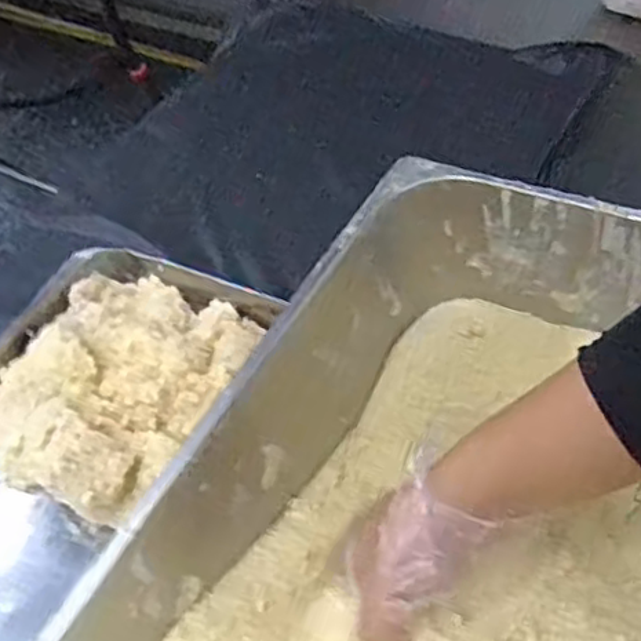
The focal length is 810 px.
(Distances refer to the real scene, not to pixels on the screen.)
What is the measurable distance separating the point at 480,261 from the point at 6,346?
1.222 feet

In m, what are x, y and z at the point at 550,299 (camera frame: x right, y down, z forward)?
(0.176, -0.016, 0.596)

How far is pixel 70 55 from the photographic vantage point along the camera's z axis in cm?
204.5

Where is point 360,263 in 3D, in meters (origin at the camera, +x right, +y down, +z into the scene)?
(0.029, -0.039, 0.539)

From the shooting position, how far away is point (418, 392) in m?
0.599

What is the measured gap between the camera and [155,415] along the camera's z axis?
1.951 feet

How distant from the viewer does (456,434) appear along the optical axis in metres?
0.581

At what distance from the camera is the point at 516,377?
1.976ft

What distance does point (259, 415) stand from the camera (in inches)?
19.16

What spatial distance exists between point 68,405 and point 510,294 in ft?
1.066

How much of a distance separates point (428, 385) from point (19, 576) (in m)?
0.301

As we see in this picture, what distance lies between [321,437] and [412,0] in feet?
3.626

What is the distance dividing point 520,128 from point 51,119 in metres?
1.517

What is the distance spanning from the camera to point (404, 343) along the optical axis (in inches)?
23.99

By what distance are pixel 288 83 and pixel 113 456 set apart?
682 mm

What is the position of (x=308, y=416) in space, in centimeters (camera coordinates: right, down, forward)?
(-0.5, 6.0, 52.4)

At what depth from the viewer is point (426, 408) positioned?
1.948 feet

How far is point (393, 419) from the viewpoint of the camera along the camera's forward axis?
1.927 ft
